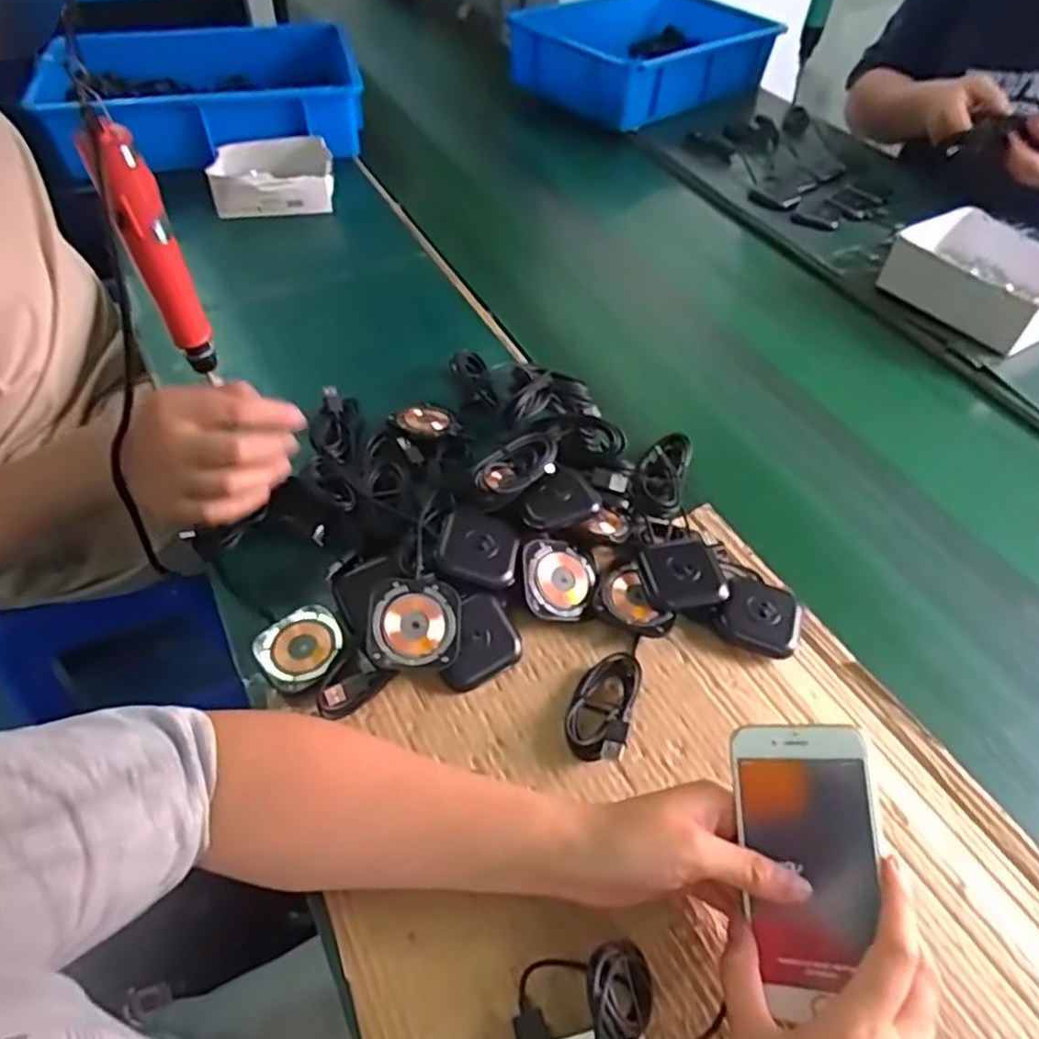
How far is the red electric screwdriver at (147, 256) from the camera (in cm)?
55.1
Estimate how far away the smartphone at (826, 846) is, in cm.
35.3
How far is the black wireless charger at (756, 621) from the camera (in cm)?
52.0
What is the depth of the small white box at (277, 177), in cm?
90.6
